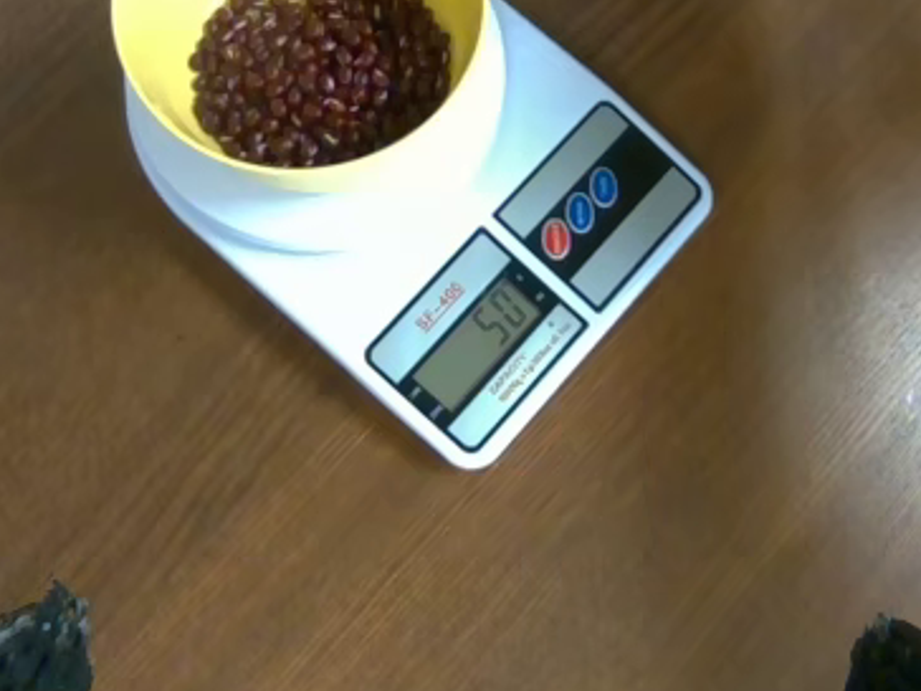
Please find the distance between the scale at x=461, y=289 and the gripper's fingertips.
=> 8.8 inches
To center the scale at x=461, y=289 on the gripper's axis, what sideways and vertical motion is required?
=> 0.3 inches left, 1.5 inches down
